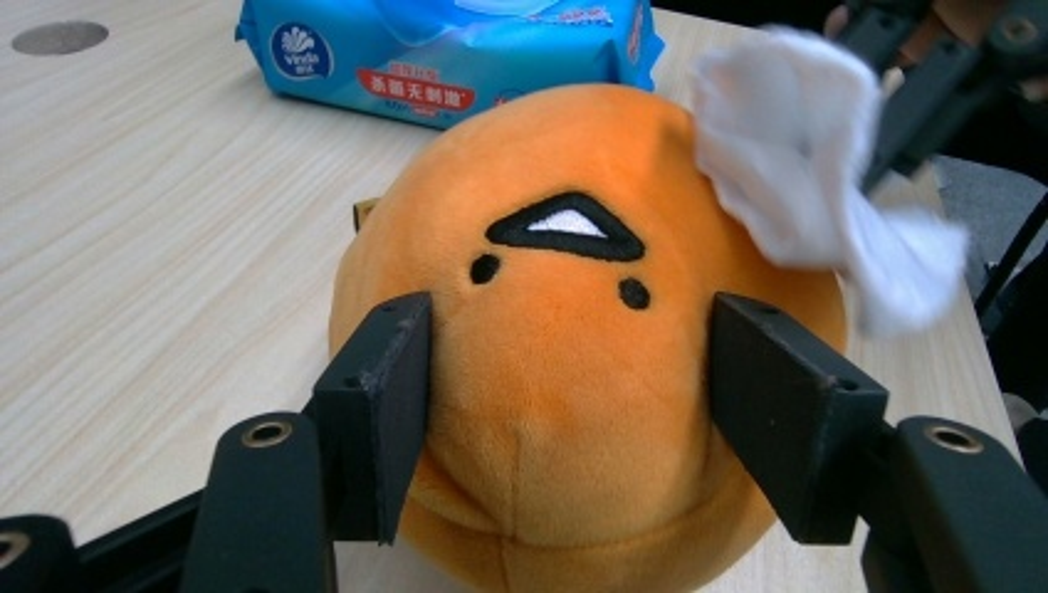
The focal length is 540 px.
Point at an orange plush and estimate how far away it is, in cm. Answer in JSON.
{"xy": [569, 240], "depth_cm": 9.5}
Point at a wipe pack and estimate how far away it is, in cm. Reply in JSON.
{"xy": [416, 60], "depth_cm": 25.4}
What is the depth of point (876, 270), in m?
0.095
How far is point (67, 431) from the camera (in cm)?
16.4
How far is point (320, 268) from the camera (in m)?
0.217
